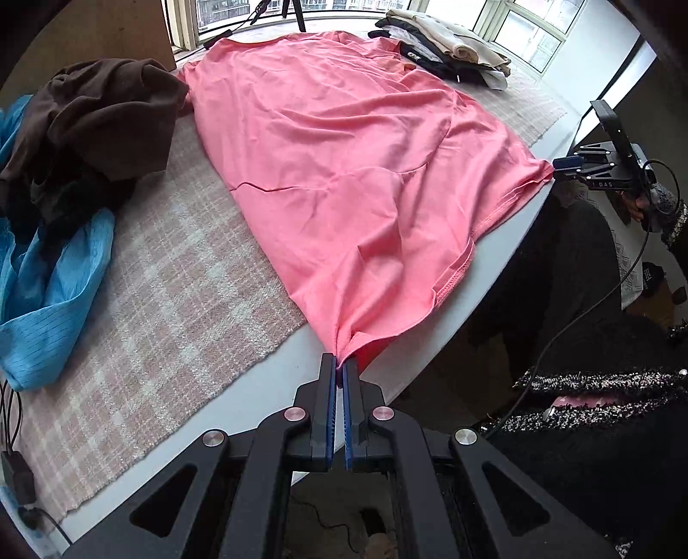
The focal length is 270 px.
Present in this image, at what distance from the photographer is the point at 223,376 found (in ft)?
0.62

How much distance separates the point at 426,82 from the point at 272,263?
413 millimetres

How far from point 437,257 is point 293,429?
189 mm

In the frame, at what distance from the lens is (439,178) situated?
257 millimetres

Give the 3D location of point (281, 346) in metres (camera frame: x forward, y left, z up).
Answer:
(0.201, 0.046, -0.044)

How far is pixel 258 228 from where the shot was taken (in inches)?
8.56

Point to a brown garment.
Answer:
[99, 112]

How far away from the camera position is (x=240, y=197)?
230 millimetres

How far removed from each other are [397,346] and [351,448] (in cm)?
14.7

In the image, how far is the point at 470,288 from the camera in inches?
9.15

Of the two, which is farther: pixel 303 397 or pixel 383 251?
pixel 383 251

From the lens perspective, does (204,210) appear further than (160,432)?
Yes

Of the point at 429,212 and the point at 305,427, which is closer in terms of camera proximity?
the point at 305,427

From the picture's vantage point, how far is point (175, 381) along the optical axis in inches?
7.22

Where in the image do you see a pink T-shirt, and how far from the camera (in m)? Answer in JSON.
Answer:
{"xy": [344, 164], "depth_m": 0.239}

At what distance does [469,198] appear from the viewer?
0.25 m

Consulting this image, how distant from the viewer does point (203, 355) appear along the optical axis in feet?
0.64

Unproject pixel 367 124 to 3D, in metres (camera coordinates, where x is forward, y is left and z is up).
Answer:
(0.263, -0.032, 0.193)

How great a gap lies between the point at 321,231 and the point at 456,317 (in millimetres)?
139
